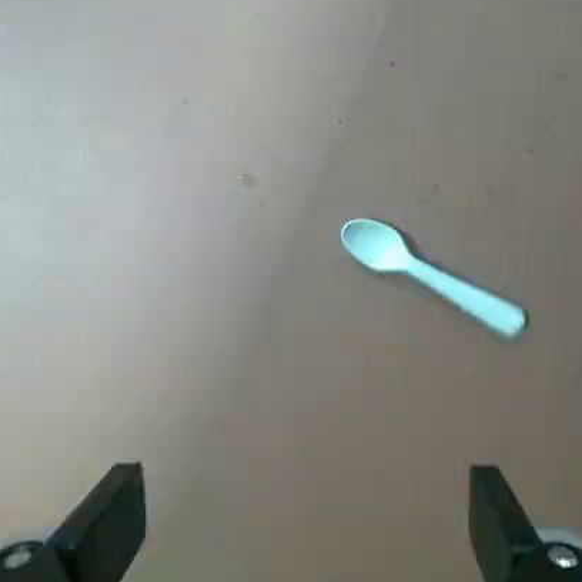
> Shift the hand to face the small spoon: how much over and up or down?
7.5 cm to the right, 2.7 cm up
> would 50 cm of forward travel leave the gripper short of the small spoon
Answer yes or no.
no
